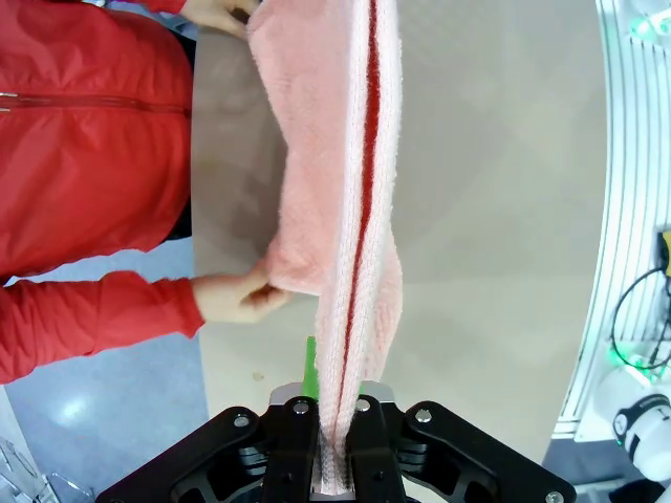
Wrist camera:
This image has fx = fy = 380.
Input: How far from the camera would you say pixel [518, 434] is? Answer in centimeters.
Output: 52.6
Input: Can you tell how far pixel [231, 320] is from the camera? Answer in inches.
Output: 18.2
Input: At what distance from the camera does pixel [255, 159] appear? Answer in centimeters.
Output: 51.3
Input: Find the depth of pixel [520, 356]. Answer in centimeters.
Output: 50.1
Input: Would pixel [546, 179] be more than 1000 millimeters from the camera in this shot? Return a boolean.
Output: false
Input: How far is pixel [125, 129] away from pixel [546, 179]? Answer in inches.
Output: 21.5
